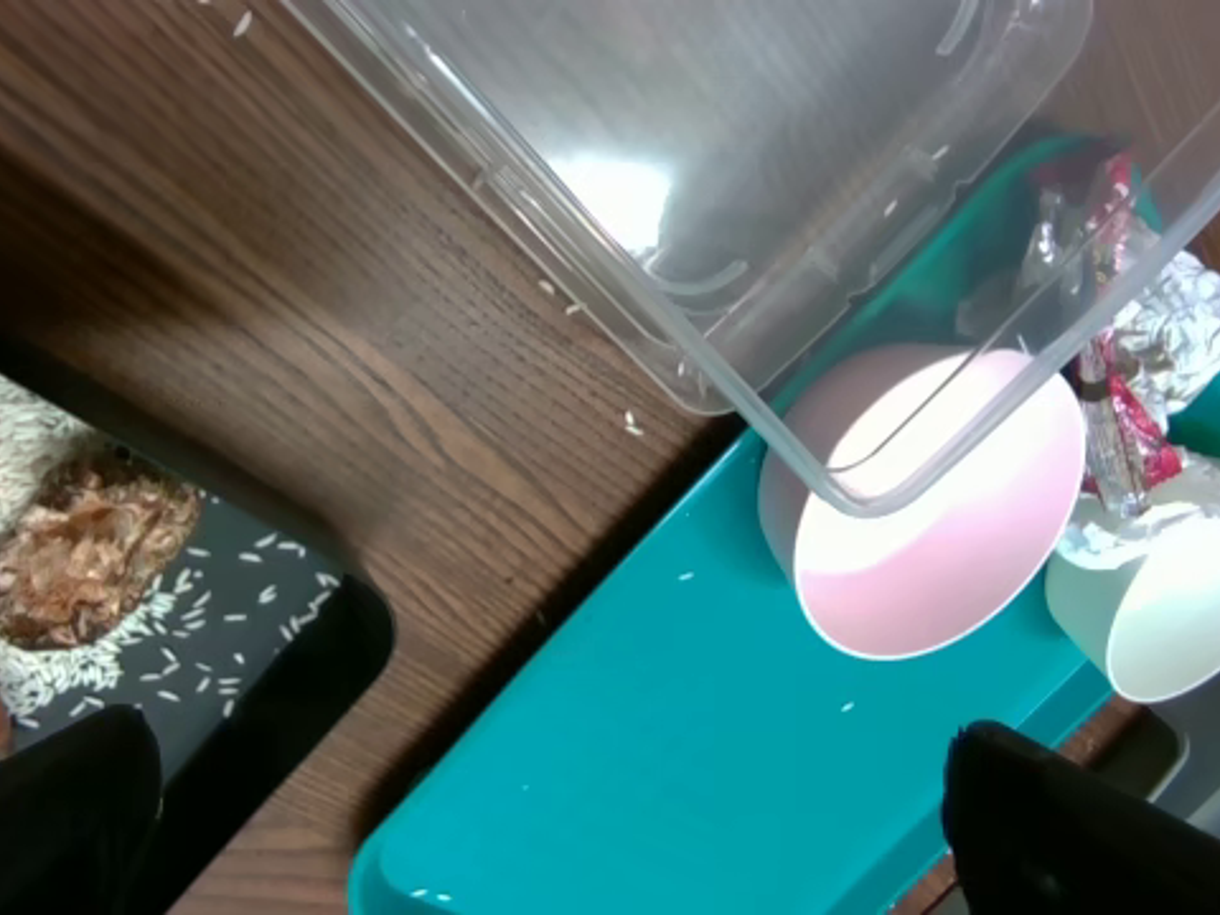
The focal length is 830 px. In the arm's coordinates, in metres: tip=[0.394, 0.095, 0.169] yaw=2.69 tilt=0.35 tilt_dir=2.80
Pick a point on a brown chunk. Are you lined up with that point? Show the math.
Brown chunk: at (97, 537)
Spot straight below the gripper: (353, 346)
Error right in the image ~ -0.073 m
Error up in the image ~ -0.039 m
Image right, in the arm's axes = (cos(yaw), sin(yaw)) = (cos(2.69), sin(2.69)) = (-0.900, 0.436)
Image up, in the arm's axes = (-sin(yaw), cos(yaw)) = (-0.436, -0.900)
Move = error right * image right + error up * image up = -0.073 * (-0.900, 0.436) + (-0.039) * (-0.436, -0.900) = (0.083, 0.003) m
Goal = tip + move = (0.394, 0.095) + (0.083, 0.003) = (0.477, 0.098) m
Distance to move = sqrt(0.083**2 + 0.003**2) = 0.083 m
Lined up (within 0.02 m)? 0.083 >= 0.02, so no
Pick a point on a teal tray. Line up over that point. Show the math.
Teal tray: at (690, 773)
Spot straight below the gripper: (353, 346)
Error right in the image ~ 0.130 m
Error up in the image ~ -0.209 m
Image right, in the arm's axes = (cos(yaw), sin(yaw)) = (cos(2.69), sin(2.69)) = (-0.900, 0.436)
Image up, in the arm's axes = (-sin(yaw), cos(yaw)) = (-0.436, -0.900)
Move = error right * image right + error up * image up = 0.130 * (-0.900, 0.436) + (-0.209) * (-0.436, -0.900) = (-0.026, 0.245) m
Goal = tip + move = (0.394, 0.095) + (-0.026, 0.245) = (0.368, 0.340) m
Distance to move = sqrt((-0.026)**2 + 0.245**2) = 0.246 m
Lined up already (within 0.02 m)? 0.246 >= 0.02, so no
